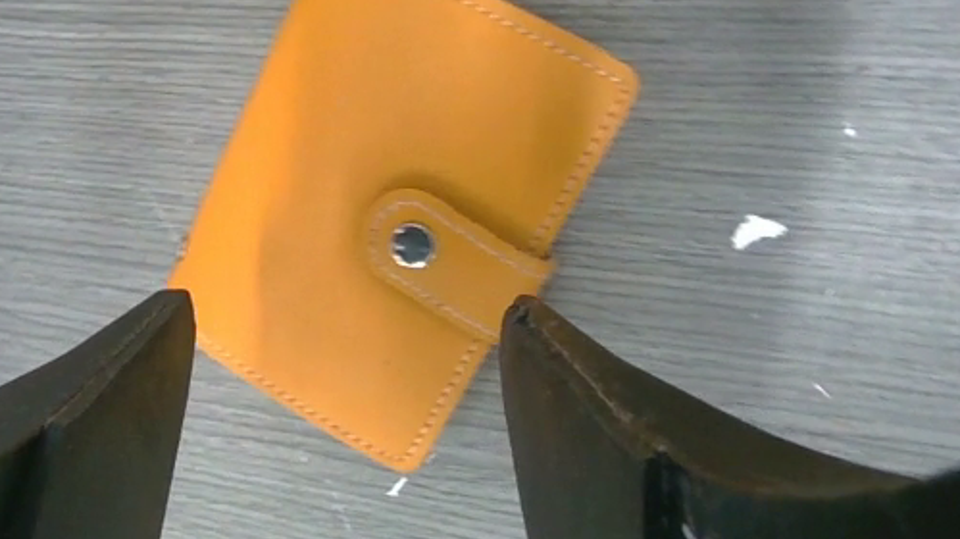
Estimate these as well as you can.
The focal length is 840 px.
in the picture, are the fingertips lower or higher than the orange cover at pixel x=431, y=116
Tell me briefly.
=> In the picture, the fingertips appear lower than the orange cover at pixel x=431, y=116.
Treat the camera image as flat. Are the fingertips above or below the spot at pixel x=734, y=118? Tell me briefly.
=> The fingertips appear below the spot at pixel x=734, y=118 in the camera image.
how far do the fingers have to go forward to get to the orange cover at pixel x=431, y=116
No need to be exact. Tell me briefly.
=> Estimated 2 inches.
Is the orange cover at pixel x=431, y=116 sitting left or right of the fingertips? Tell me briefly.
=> From what I can see, right.
